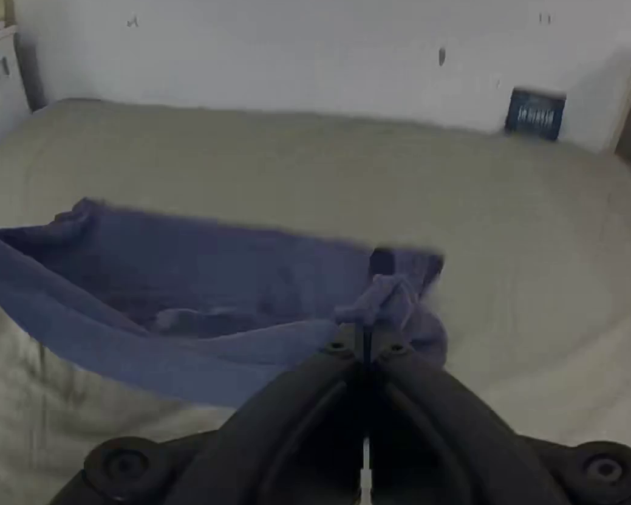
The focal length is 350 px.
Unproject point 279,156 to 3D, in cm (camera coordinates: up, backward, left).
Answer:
(19.6, -69.7, 7.7)

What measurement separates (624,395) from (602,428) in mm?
56

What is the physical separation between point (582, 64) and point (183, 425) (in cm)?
113.0

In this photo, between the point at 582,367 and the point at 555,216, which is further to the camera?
the point at 555,216

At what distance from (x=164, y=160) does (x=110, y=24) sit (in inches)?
26.45

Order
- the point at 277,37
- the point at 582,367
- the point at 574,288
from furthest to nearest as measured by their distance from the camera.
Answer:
1. the point at 277,37
2. the point at 574,288
3. the point at 582,367

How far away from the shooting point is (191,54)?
88.7 centimetres

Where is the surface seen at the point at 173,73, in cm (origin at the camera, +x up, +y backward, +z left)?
(53.3, -93.9, 47.2)

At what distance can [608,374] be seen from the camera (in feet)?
0.99

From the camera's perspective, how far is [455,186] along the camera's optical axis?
60.4 cm

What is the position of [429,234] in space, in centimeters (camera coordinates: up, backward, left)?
(2.5, -51.2, -17.5)

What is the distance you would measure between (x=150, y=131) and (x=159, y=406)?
0.72 meters

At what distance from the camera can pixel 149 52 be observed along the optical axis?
0.91 meters

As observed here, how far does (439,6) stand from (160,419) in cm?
96.0

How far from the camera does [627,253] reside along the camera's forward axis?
42.0cm

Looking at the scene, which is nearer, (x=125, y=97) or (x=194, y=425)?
(x=194, y=425)

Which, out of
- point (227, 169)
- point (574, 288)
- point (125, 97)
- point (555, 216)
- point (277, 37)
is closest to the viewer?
point (574, 288)

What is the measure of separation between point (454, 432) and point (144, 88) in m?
1.26

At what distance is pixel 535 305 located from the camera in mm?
395

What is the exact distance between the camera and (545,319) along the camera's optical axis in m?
0.38

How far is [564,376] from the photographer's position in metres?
0.32

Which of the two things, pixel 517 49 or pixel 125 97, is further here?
pixel 125 97

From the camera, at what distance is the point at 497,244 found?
48.5cm
